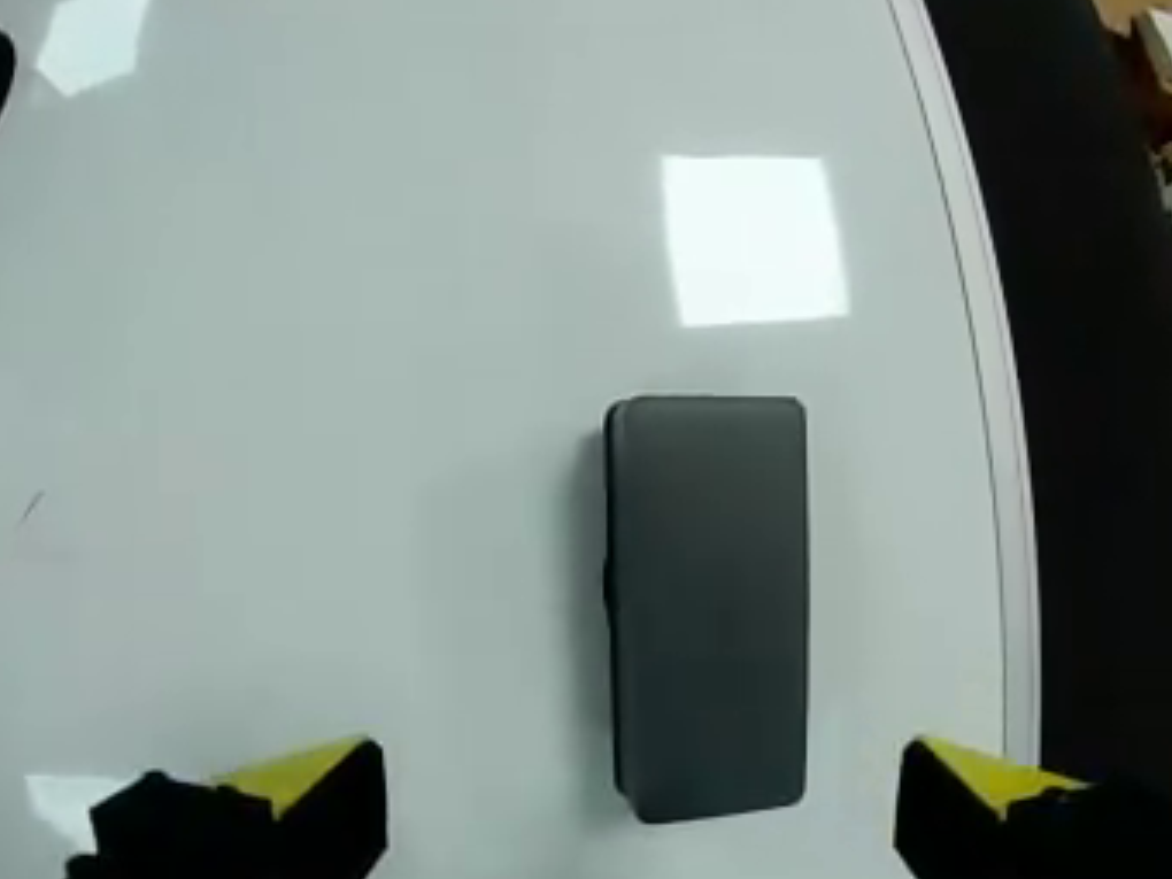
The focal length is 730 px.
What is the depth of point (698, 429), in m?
0.177
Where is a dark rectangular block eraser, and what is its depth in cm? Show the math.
Pixel: (701, 470)
Endpoints: (608, 611), (808, 606)
Apparent span = sqrt((808 - 608)^2 + (611 - 606)^2) = 200 px
True span ≈ 5.1 cm
Distance = focal length * true span / apparent span = 730 * 5.1 / 200 = 18.6 cm
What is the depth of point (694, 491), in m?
0.177
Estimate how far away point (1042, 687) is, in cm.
23.0
